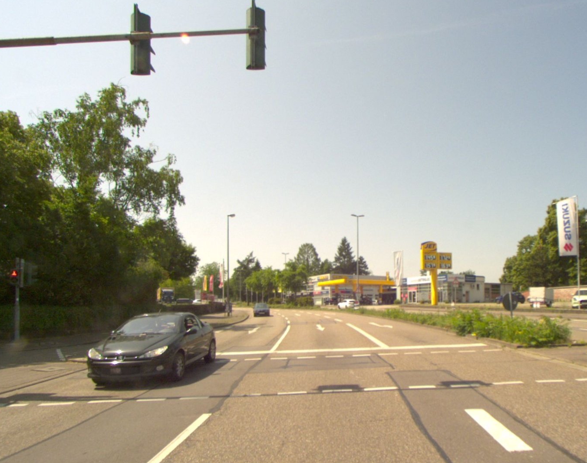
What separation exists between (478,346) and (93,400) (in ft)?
35.1

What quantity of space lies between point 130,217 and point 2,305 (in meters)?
10.2

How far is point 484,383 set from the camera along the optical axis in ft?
21.9

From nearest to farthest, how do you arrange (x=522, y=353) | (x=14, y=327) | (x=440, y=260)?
(x=522, y=353) → (x=14, y=327) → (x=440, y=260)

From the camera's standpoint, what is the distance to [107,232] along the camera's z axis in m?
23.2

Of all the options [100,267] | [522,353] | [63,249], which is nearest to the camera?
[522,353]

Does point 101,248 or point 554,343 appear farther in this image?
point 101,248

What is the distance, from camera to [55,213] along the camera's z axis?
20904 mm

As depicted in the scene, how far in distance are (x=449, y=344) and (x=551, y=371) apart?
17.1 feet

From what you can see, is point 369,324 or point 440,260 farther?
point 440,260

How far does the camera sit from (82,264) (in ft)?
67.7

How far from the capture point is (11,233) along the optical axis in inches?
737

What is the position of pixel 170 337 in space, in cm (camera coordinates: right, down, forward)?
(-252, 227, 847)

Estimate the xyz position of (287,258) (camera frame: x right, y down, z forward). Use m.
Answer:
(-0.47, 5.44, 76.54)

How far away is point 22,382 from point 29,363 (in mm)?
3566

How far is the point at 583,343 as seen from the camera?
11.4 meters

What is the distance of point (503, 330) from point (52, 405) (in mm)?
11081

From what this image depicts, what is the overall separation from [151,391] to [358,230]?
3562 cm

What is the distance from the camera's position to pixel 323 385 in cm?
725

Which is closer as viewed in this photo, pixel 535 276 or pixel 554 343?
pixel 554 343

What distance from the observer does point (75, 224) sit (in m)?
22.0

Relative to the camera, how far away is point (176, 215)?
91.8 feet

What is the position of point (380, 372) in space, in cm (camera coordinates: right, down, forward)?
(199, 313, 826)
